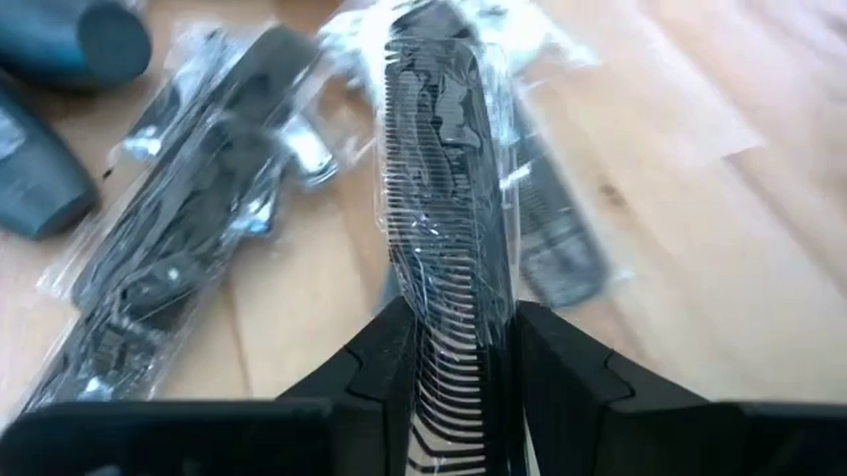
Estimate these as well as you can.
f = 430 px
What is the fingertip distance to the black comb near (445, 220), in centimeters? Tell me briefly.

The black comb near (445, 220) sits 2.5cm from the gripper's fingertips.

